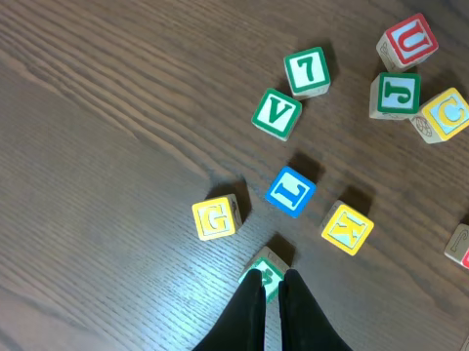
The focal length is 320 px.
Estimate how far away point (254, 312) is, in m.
0.071
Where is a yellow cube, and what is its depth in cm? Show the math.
Position in the image: (346, 225)
Endpoints: (326, 215), (365, 240)
Apparent size = √((365 − 326)² + (240 − 215)²) = 46 px
Actual size ≈ 3.4 cm
Depth = focal length × actual size ÷ apparent size = 320 × 3.4 ÷ 46 = 23.7 cm
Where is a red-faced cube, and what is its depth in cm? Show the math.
Position in the image: (406, 44)
Endpoints: (395, 24), (416, 64)
Apparent size = √((416 − 395)² + (64 − 24)²) = 45 px
Actual size ≈ 3.3 cm
Depth = focal length × actual size ÷ apparent size = 320 × 3.3 ÷ 45 = 23.5 cm
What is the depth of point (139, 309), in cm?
29.2
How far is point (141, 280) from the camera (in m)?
0.291
